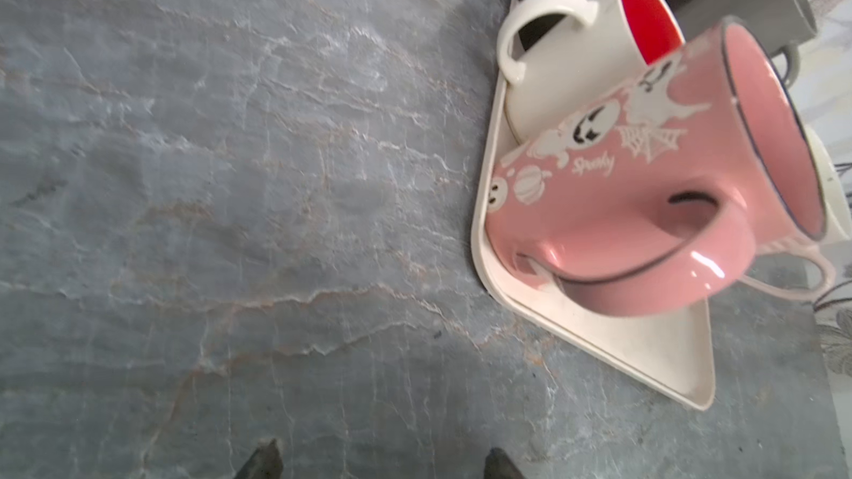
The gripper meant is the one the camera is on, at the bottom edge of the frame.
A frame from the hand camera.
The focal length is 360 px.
sideways and vertical correction to aim the gripper at the mug at [617, 32] in cm?
Answer: Right 12.3 cm and up 10.2 cm.
remaining end effector advance to the mug at [617, 32] in cm?
Answer: 15.0 cm.
